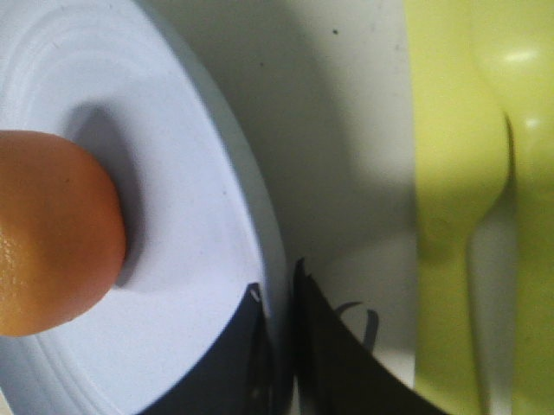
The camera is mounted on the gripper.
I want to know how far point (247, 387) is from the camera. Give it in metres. around 0.07 m
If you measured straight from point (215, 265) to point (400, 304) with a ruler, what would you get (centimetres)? around 6 cm
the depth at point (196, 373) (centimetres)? around 7 cm
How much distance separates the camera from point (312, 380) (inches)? around 3 in
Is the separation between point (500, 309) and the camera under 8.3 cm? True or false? false
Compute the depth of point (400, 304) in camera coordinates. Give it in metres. around 0.12 m
